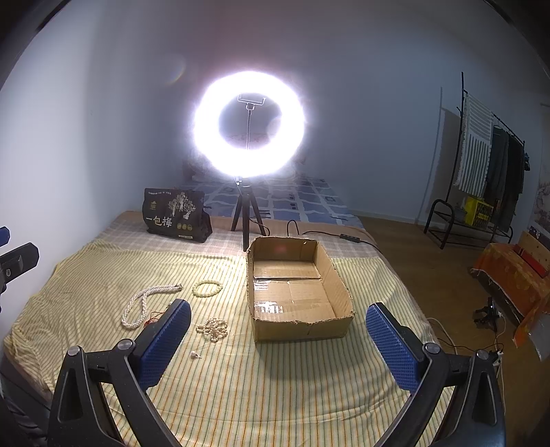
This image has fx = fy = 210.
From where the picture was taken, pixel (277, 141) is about 50.6 cm away.
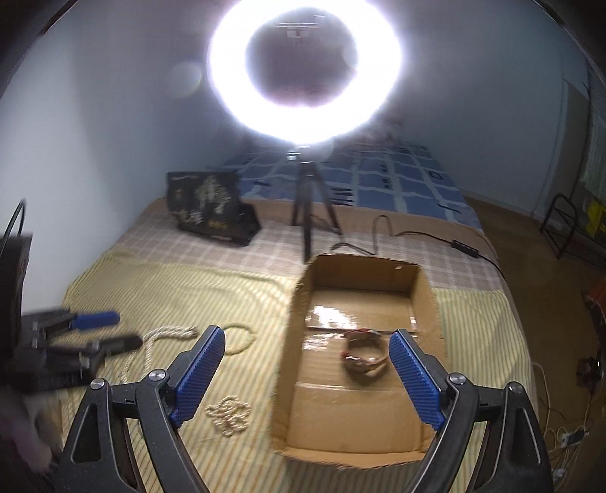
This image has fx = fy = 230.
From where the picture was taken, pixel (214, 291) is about 37.3 cm away.
